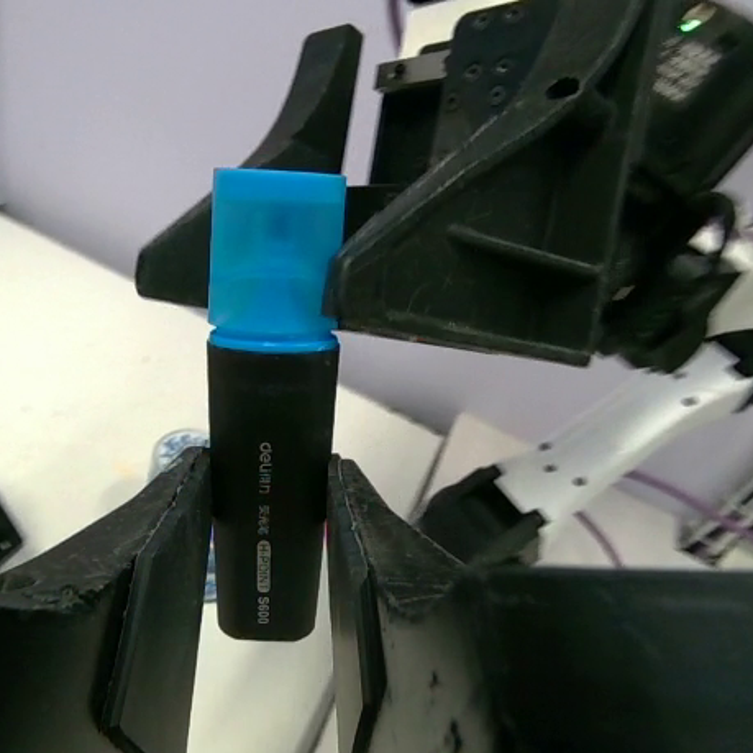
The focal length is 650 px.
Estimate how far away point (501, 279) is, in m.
0.153
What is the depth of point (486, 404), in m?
0.772
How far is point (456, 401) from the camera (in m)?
0.785
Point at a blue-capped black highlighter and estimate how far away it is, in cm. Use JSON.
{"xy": [274, 220], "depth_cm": 12.0}
